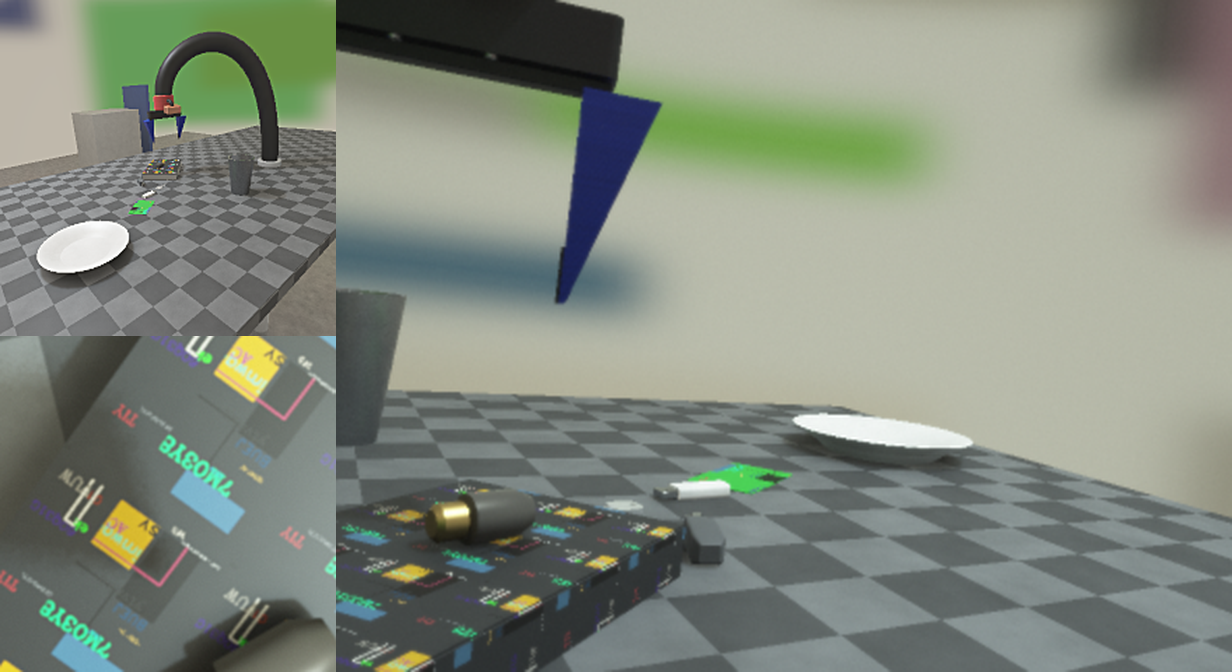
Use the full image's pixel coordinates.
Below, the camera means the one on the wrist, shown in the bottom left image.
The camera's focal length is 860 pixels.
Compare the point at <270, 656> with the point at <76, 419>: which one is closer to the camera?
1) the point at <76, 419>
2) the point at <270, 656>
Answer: 2
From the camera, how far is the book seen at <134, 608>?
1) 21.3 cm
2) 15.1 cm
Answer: 1
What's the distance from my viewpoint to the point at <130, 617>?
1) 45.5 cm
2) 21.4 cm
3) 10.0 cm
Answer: 2
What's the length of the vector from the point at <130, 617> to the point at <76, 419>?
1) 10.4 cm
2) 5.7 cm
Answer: 2
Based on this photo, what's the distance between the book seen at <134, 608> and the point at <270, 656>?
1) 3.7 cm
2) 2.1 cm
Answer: 1
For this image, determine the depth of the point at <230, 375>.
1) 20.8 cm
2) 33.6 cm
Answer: 1
